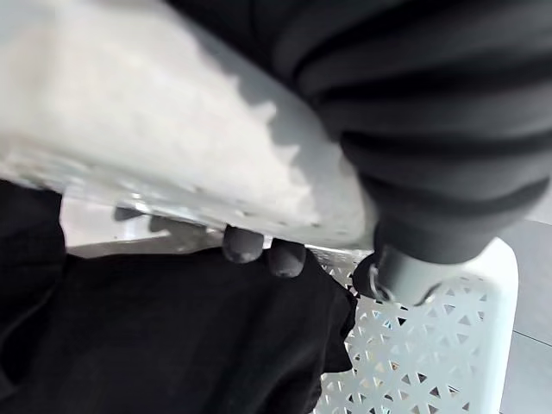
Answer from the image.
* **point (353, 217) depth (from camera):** 75 mm
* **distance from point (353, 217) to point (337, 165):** 18 mm
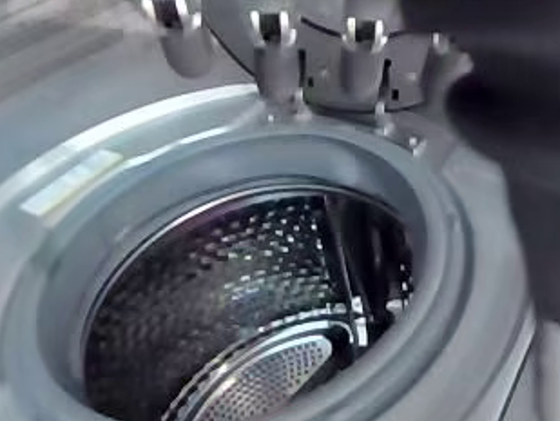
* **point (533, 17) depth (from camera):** 55 mm
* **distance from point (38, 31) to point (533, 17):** 718 mm
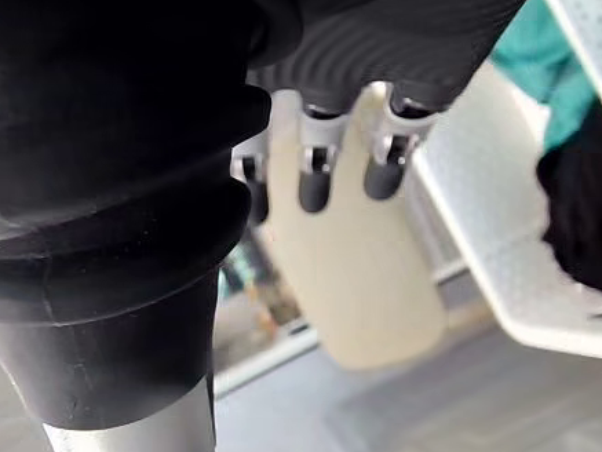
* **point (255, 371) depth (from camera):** 762 mm
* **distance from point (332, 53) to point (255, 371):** 739 mm
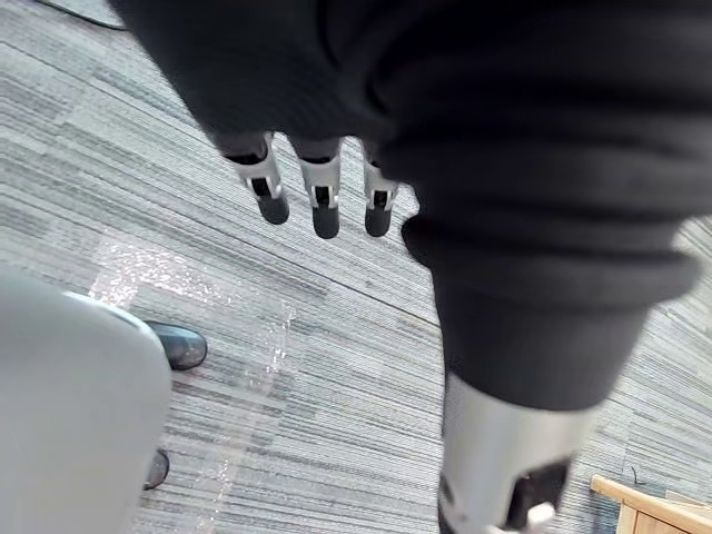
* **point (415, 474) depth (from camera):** 674 mm
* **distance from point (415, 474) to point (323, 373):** 289 mm
